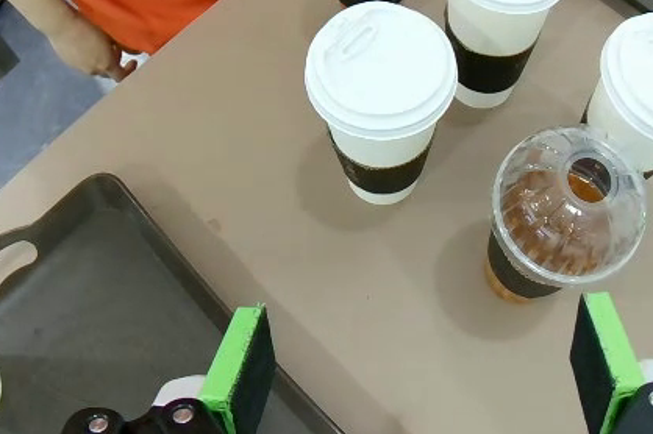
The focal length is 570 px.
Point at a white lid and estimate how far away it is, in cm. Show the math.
Position in the image: (380, 60)
Endpoints: (305, 70), (456, 70)
Size in the image = 456 − 305 = 151 px
Real size ≈ 8.9 cm
Distance = focal length × real size ÷ size in the image = 570 × 8.9 ÷ 151 = 33.6 cm
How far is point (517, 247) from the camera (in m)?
0.276
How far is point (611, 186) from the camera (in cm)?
25.6
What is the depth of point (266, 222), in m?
0.468
